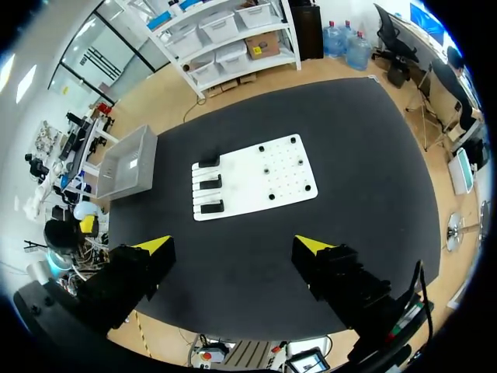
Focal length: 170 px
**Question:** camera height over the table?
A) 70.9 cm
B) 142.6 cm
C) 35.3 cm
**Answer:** C)

